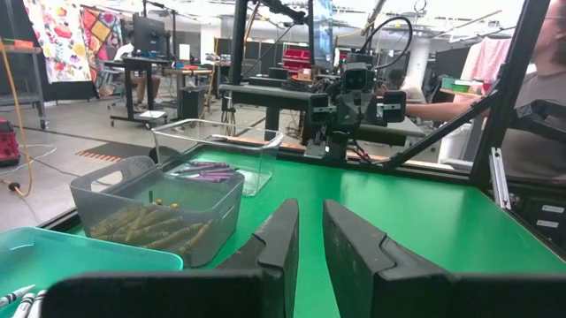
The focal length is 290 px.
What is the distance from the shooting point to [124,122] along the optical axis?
4.332 metres

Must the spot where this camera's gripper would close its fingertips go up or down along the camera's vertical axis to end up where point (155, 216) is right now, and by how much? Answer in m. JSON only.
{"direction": "down", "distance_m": 0.044}

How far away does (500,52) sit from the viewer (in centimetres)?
313.1

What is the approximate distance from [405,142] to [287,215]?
1052 millimetres

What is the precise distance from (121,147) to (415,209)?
349.1cm

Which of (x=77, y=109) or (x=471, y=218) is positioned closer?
(x=471, y=218)

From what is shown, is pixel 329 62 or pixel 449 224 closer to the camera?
pixel 449 224

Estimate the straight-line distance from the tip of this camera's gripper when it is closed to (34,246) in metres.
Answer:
0.324

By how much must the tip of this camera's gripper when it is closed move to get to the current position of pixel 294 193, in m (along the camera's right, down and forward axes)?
(0.007, 0.046, 0.469)

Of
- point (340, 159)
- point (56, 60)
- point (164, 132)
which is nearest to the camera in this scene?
point (164, 132)

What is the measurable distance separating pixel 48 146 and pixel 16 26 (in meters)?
2.109

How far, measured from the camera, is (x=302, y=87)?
1.184 m

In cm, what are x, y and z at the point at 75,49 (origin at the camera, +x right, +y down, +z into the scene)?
(-357.9, -190.6, 482.9)

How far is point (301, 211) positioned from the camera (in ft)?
1.680

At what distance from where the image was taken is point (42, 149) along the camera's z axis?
3024 millimetres

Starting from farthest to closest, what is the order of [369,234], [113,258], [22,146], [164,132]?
[22,146] → [164,132] → [113,258] → [369,234]

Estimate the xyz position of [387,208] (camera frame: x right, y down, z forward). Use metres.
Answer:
(0.198, 0.090, 0.554)

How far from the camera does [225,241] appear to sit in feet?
1.314

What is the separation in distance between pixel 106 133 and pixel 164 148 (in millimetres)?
3799

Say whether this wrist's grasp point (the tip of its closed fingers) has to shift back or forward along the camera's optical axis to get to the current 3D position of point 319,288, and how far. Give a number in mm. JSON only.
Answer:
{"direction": "forward", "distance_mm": 227}

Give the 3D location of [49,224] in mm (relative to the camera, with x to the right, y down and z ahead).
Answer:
(-315, 85, 379)

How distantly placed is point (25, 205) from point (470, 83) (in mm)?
4069

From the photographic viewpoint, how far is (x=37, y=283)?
0.293 metres

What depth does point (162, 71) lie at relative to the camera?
448.1 cm

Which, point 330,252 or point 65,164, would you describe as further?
point 65,164

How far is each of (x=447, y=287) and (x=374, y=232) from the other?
3.8 centimetres

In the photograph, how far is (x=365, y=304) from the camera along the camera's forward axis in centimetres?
6.6
